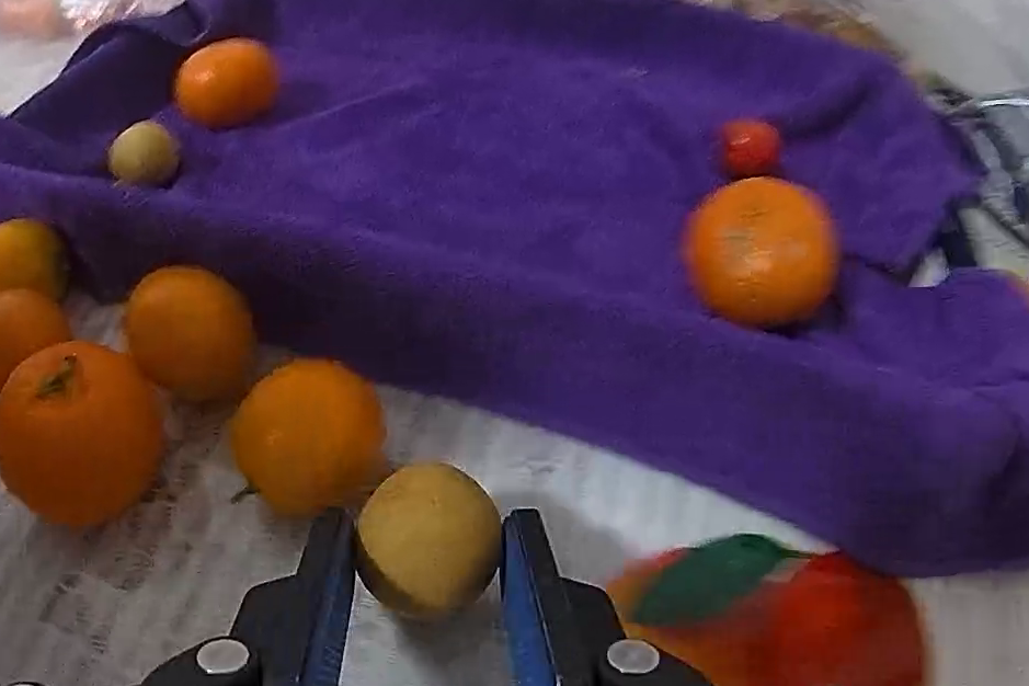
> need distance the small yellow fruit at column 431, row 539 to the purple towel at column 524, row 293
Use mm. Tell me briefly.
Estimated: 55 millimeters.
> What's the z-distance of the small yellow fruit from the camera in mm? Tell me briefly.
106 millimeters, roughly.
> How wide is the small yellow fruit, so I know how far to open the claw in mm? Tell me briefly.
Probably around 24 millimeters.
> How far is the purple towel from where the picture was taken in mm? Tell me briefly.
Its depth is about 136 millimeters.
